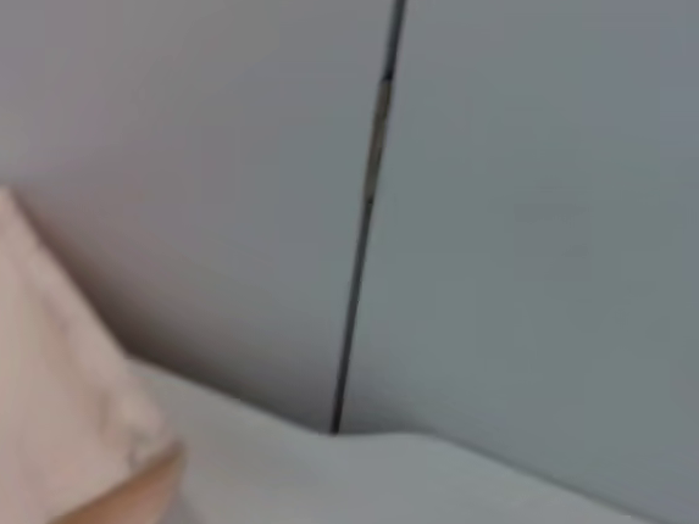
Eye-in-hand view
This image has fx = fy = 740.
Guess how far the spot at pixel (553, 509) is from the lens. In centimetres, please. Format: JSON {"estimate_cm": 32.6}
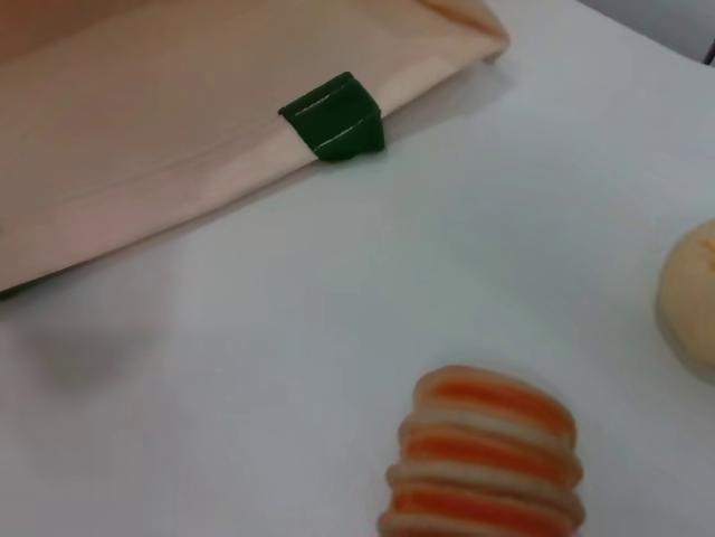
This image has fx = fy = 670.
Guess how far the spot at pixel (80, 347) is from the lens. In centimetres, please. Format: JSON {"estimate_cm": 25.0}
